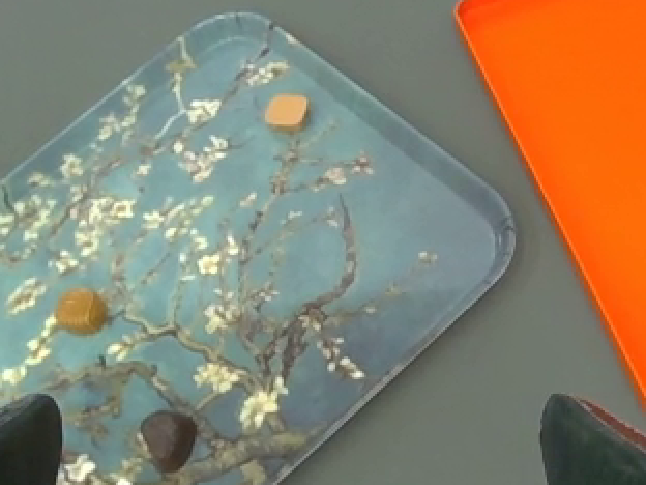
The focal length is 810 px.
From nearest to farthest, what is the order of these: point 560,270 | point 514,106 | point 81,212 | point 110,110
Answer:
point 560,270 → point 514,106 → point 81,212 → point 110,110

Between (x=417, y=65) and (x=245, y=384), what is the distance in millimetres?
250

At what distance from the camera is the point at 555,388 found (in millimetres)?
429

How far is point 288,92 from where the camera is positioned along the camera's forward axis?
57.5 centimetres

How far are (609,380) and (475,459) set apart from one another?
0.083 meters

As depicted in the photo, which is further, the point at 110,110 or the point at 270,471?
the point at 110,110

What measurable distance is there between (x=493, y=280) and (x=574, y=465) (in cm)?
33.0

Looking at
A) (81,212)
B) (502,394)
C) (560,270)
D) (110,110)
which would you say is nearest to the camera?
(502,394)

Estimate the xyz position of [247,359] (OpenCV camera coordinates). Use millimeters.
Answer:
(-44, 69, 475)

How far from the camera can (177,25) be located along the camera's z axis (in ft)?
2.104

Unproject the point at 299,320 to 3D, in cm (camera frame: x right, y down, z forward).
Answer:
(-1.4, 4.7, 48.1)

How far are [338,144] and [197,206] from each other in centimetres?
10.2

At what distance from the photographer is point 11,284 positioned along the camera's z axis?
54.5 centimetres

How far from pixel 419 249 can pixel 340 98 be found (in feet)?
0.432

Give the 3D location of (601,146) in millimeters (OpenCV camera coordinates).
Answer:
(169, -58, 498)

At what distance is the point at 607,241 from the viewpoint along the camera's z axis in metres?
0.465

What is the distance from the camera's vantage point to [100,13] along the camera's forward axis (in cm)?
67.0

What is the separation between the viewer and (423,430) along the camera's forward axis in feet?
1.423

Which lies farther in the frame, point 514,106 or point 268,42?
point 268,42

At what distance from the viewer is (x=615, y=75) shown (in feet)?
1.711

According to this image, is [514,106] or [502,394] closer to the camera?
[502,394]

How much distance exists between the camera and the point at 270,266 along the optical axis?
50.4 cm
